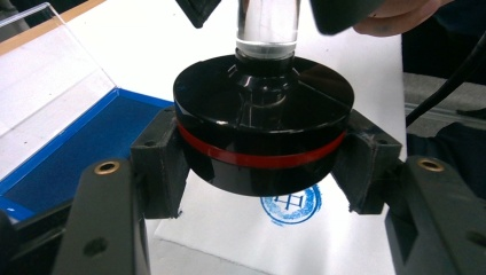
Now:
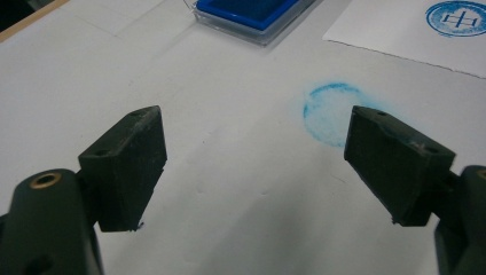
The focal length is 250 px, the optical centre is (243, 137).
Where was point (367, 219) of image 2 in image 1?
out of view
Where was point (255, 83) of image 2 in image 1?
out of view
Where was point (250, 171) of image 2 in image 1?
out of view
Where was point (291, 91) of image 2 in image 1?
out of view
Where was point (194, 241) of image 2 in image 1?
out of view
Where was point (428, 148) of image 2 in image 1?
on the gripper
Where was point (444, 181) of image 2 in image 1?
on the gripper
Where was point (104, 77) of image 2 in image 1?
out of view
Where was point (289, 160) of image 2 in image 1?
out of view
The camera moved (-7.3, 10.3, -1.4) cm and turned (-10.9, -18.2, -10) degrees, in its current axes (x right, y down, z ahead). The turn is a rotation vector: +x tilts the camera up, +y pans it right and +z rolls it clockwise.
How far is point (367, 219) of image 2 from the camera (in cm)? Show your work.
In image 1: out of view, so can't triangulate
Depth by eye ≈ 11.7 cm
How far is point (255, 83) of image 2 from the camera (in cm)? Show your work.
In image 1: out of view, so can't triangulate
Depth by eye ≈ 18.1 cm
